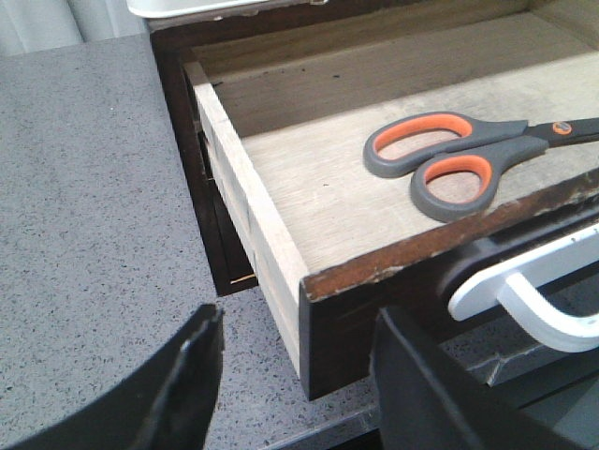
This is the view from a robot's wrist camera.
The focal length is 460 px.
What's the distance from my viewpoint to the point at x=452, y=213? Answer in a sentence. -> From where the picture was taken, the point at x=452, y=213 is about 9.6in away.
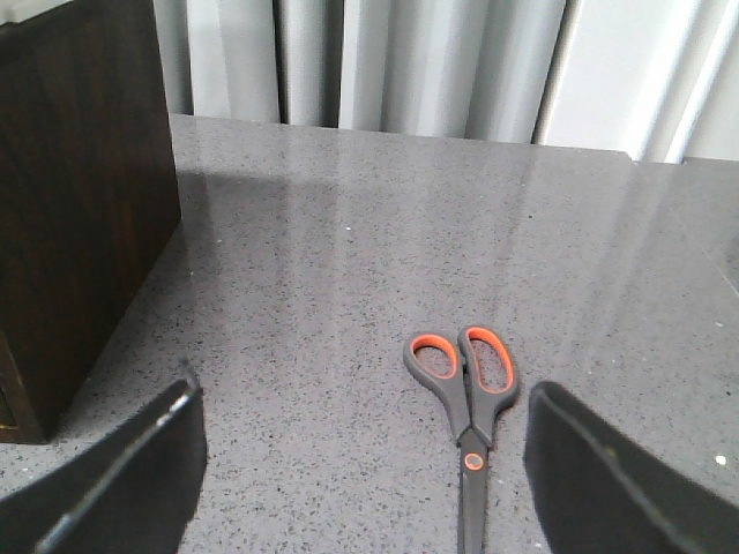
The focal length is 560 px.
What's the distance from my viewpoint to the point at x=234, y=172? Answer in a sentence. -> From where the picture was taken, the point at x=234, y=172 is about 24.1in away.
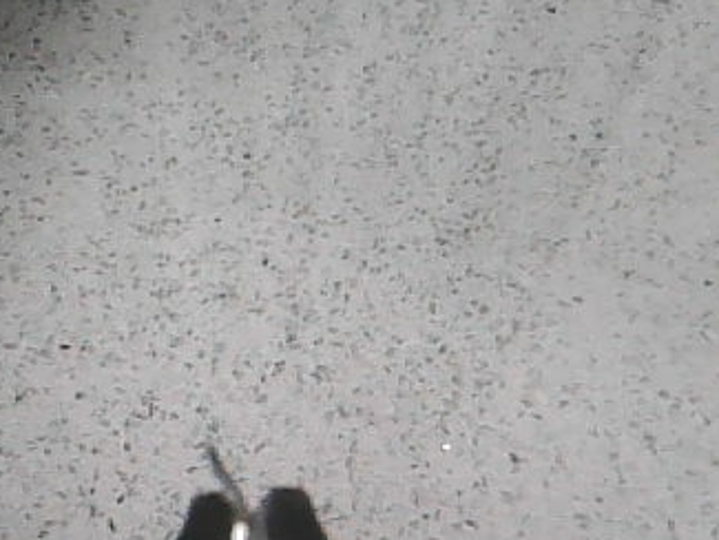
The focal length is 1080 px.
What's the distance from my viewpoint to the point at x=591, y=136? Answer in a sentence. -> From where the picture was taken, the point at x=591, y=136 is about 12.5in away.
